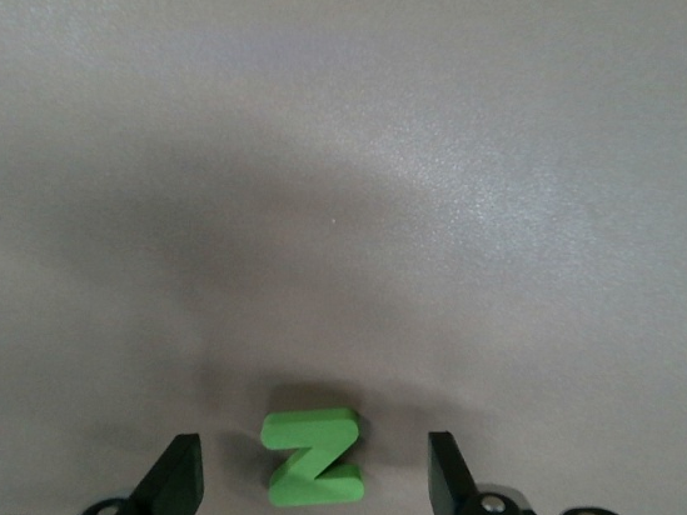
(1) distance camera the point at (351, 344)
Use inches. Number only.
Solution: 6.1
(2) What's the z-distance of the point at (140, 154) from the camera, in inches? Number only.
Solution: 5.9
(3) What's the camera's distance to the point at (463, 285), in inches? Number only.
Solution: 6.0
